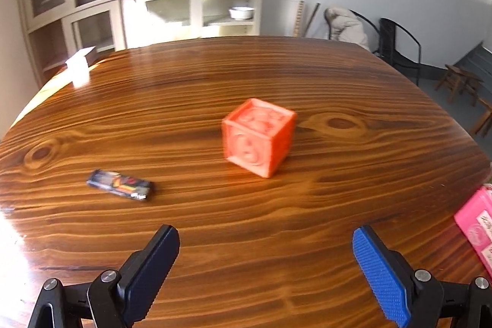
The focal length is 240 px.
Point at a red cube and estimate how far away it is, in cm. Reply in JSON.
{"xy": [258, 137], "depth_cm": 20.7}
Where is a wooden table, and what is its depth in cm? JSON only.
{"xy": [261, 274], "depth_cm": 16.9}
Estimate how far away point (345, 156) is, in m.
0.274
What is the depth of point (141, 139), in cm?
26.7
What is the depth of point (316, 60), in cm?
50.4
